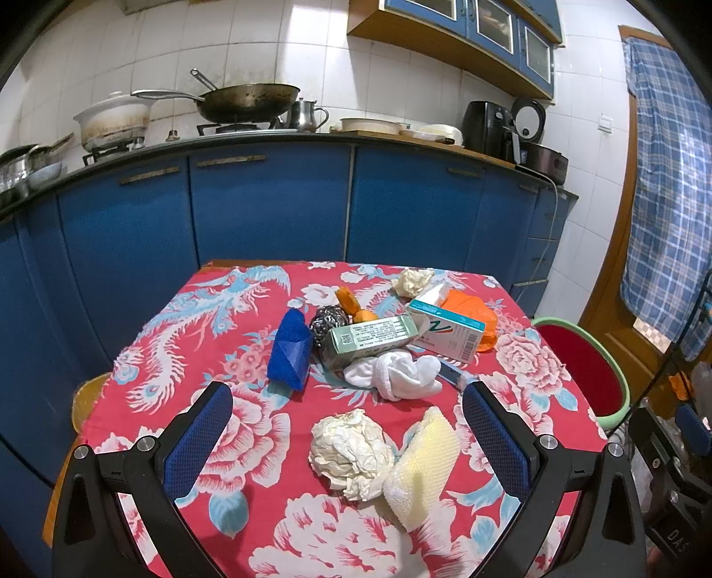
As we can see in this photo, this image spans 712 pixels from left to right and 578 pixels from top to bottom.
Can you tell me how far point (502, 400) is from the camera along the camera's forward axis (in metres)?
0.244

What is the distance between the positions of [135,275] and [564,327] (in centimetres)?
95.7

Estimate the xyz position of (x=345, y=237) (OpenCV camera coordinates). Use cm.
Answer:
(-1.3, -17.6, 70.7)

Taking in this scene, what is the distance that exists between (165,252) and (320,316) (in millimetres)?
492

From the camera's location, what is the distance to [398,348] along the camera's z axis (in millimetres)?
272

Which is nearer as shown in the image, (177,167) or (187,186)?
(177,167)

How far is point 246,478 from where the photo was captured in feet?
0.560

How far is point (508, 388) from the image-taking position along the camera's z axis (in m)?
0.257

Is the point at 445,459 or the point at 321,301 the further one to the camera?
the point at 321,301

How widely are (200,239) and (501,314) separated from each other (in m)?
0.636

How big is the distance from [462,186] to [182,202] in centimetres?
77.4

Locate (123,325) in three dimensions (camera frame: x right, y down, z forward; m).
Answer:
(-0.621, 0.056, 0.562)

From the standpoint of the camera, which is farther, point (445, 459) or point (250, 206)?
point (250, 206)

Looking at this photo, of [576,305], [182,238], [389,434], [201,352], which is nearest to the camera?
[389,434]

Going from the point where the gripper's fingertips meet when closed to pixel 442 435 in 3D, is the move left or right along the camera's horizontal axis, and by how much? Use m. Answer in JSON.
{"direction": "right", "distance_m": 0.069}

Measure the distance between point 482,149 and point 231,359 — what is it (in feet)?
3.826

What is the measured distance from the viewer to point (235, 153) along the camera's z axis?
494 mm

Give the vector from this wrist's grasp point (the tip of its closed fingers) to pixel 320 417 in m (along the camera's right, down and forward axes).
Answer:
(-0.027, 0.066, 0.099)

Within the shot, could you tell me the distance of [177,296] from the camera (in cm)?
37.9

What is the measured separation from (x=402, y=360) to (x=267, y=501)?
15.8cm

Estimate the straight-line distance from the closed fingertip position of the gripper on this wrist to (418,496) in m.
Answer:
0.101

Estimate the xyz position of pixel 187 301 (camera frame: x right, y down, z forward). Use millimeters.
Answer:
(-247, -5, 366)

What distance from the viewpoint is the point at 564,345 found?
421 mm

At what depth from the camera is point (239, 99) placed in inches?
20.49

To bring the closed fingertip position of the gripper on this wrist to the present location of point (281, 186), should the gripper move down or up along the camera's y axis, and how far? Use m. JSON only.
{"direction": "up", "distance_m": 0.305}

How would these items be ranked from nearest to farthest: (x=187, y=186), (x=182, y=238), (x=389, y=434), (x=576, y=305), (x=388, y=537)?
(x=388, y=537), (x=389, y=434), (x=187, y=186), (x=182, y=238), (x=576, y=305)

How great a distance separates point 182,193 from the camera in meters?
0.488
